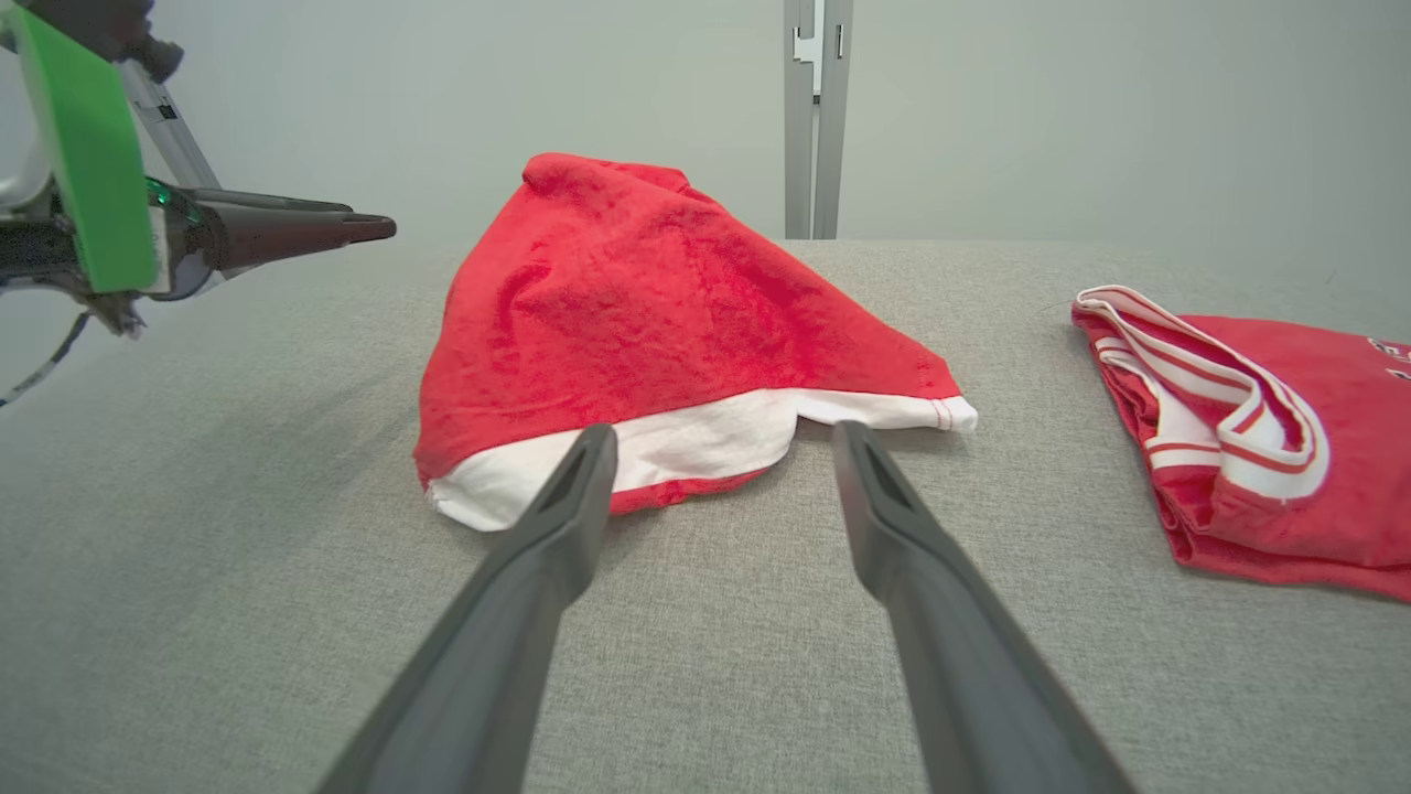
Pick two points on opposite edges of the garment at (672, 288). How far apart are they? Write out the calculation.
Real size: about 16.7 cm
Opposite edges: (654, 167), (704, 492)
Size in the image = sqrt((704 - 654)^2 + (492 - 167)^2) = 329 px
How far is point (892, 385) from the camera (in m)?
0.258
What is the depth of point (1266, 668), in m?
0.181
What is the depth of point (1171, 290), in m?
0.372
